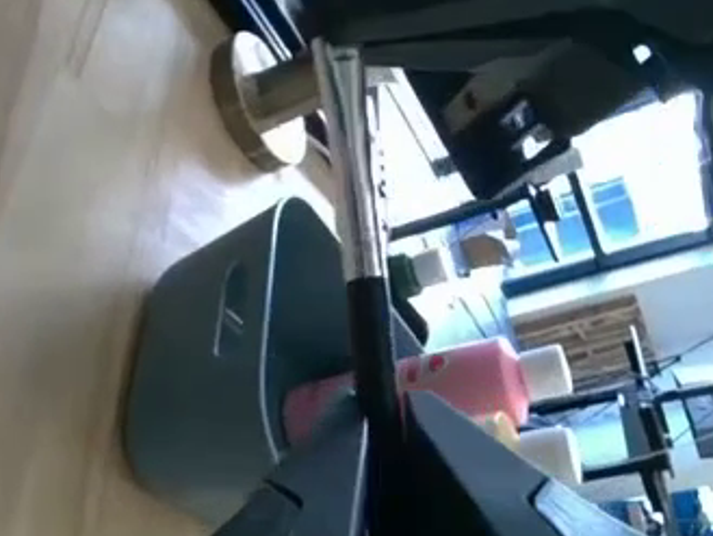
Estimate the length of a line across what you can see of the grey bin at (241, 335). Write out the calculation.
Physical size ≈ 14.9 cm
Opposite edges: (136, 476), (327, 229)
Size in pixels = √((327 − 136)² + (476 − 229)²) = 312 px
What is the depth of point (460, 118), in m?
0.216
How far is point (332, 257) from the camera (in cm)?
36.9
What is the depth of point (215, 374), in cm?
27.1
